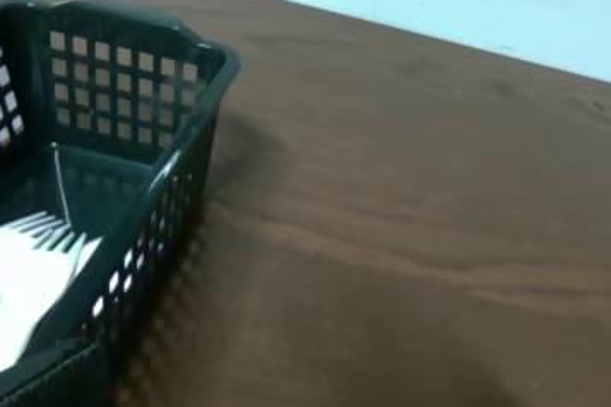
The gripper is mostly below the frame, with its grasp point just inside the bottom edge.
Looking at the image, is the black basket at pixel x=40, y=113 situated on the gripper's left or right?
left
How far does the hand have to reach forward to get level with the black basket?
approximately 227 mm
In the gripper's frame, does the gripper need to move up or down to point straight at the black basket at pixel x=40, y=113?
down
